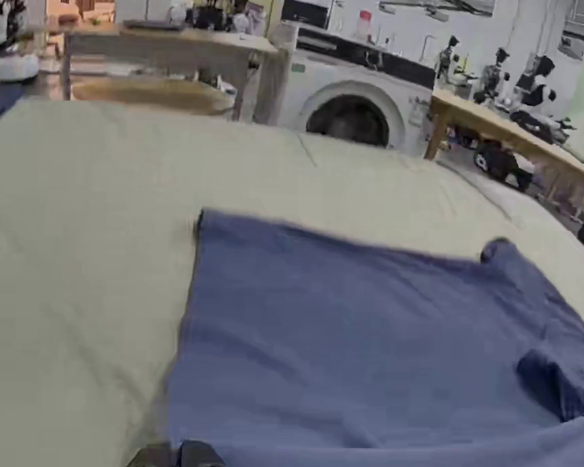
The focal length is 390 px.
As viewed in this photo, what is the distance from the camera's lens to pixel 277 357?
31.9 centimetres

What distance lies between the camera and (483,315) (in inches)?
18.83

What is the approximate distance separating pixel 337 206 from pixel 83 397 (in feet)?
1.633

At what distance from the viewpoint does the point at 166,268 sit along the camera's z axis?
0.375 m

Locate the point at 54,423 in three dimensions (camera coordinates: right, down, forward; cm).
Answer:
(-15.0, 12.6, 19.8)

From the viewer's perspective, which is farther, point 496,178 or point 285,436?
point 496,178

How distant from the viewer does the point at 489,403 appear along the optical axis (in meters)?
0.357

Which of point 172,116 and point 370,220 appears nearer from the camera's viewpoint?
point 370,220

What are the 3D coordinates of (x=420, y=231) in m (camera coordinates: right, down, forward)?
(0.223, -0.006, 0.658)

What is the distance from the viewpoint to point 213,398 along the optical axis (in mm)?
263

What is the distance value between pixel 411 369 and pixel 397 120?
4.310 feet

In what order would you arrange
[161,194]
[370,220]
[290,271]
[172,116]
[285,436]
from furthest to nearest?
[172,116]
[370,220]
[161,194]
[290,271]
[285,436]

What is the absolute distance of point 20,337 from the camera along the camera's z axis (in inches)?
9.49

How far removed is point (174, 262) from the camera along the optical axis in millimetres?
387

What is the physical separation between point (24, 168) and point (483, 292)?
0.680m

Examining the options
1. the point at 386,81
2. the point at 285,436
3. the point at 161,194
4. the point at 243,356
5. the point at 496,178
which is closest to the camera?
the point at 285,436

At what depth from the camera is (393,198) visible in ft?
2.497

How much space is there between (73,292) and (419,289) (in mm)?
392

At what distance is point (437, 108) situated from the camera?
59.69 inches

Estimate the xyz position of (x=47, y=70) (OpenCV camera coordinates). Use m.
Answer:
(-2.343, -1.779, 3.191)

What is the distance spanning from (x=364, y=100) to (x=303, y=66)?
272 millimetres

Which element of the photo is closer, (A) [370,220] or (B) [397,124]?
(A) [370,220]

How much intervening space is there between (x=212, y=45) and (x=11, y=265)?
1.262m
